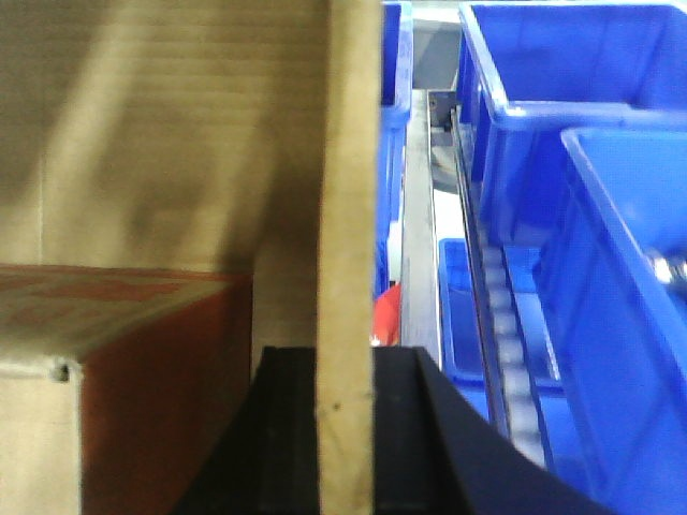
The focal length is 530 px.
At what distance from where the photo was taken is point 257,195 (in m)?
0.246

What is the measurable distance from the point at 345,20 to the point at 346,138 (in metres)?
0.017

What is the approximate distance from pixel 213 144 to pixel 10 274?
4.02 inches

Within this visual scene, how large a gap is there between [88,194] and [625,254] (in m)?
0.336

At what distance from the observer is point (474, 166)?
0.711 meters

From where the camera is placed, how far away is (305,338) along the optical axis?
10.06 inches

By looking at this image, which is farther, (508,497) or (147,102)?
(147,102)

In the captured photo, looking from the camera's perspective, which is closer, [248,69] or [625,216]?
[248,69]

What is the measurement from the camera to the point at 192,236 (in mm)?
249

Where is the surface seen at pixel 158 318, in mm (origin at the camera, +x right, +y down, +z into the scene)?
(-57, 24, 165)

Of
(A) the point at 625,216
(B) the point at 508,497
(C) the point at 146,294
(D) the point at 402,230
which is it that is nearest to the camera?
(B) the point at 508,497

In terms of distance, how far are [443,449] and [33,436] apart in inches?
4.18

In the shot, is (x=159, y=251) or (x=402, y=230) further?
(x=402, y=230)

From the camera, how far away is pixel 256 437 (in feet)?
0.280

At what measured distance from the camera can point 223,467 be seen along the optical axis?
7.8 cm

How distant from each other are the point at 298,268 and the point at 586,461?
1.066 feet

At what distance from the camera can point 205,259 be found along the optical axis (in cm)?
24.5

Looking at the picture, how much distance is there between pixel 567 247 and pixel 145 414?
1.419 feet

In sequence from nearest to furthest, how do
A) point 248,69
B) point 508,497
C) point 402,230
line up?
point 508,497
point 248,69
point 402,230

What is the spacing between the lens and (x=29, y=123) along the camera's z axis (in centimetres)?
25.6

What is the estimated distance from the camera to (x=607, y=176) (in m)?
0.512

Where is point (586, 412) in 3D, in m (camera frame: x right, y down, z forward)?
(0.200, 0.142, 0.439)

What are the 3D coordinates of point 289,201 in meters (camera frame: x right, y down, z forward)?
(-0.025, -0.018, 0.245)
